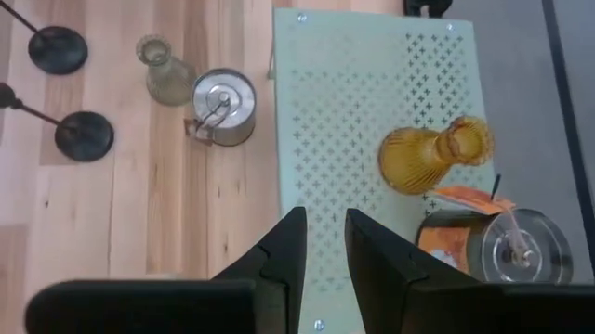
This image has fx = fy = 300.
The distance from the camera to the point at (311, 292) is 272 millimetres.
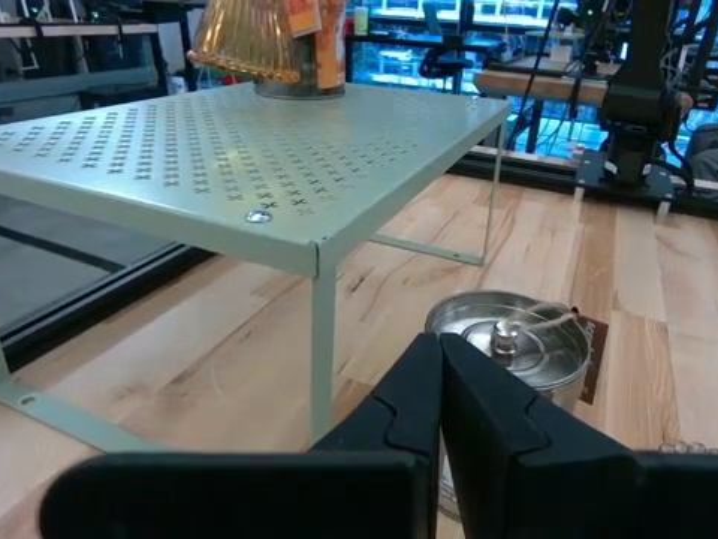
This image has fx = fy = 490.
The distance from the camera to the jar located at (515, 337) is 218 millimetres.
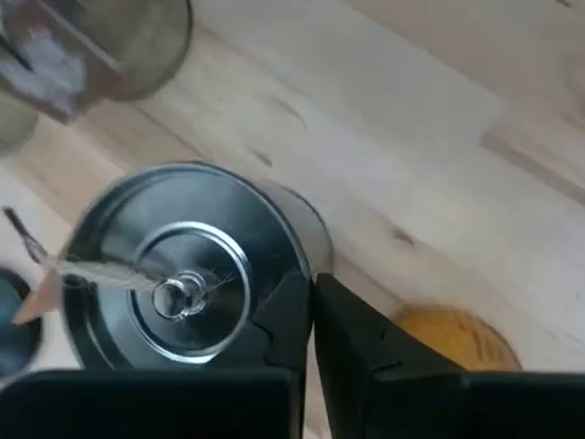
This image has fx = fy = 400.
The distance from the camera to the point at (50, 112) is 159 millimetres.
